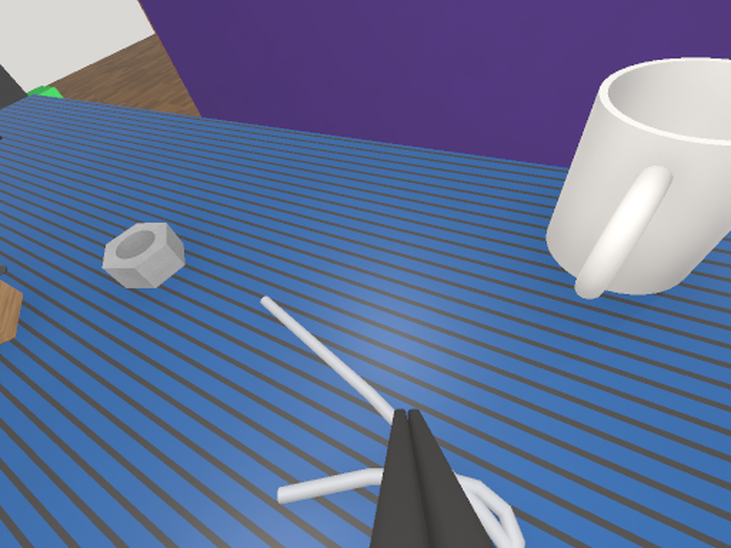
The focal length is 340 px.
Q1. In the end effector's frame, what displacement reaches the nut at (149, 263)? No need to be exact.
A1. Left by 15 centimeters, then up by 4 centimeters, then forward by 9 centimeters

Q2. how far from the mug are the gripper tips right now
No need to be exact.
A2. 12 centimeters

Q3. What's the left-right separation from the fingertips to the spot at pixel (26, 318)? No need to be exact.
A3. Left by 23 centimeters

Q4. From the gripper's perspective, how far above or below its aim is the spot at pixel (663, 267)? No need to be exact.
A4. Up by 5 centimeters

